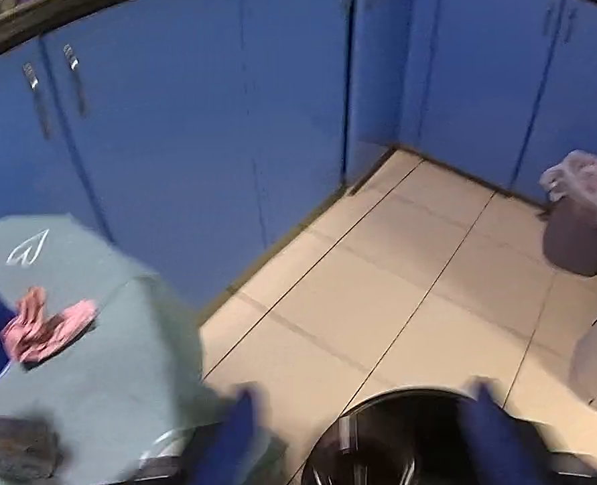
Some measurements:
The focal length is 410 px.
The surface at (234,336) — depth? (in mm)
960 millimetres, roughly.

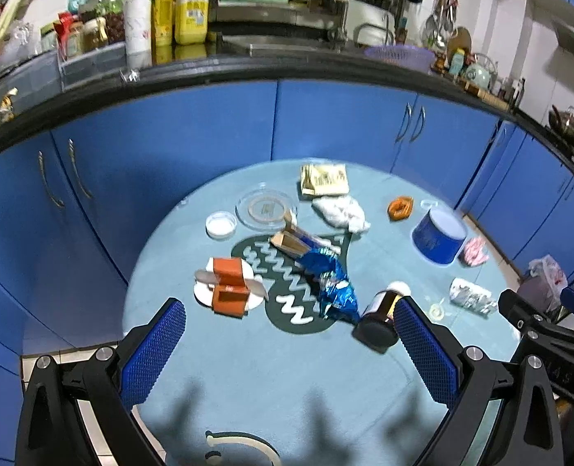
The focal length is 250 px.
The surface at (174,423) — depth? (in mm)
159 millimetres, roughly.

